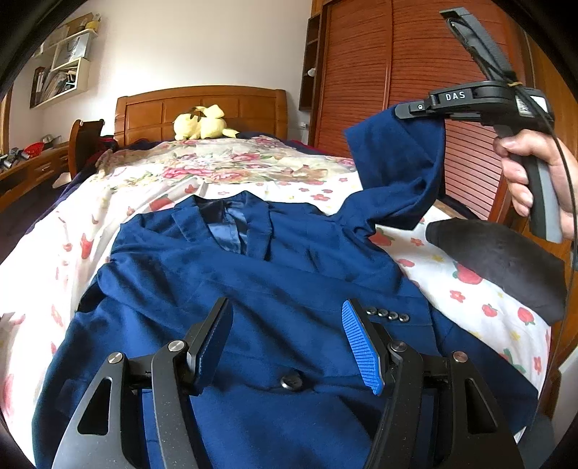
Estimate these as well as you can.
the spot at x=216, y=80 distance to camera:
125.7 cm
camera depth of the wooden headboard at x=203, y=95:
124.4 cm
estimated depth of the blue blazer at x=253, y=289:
21.0 cm
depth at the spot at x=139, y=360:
6.4 cm
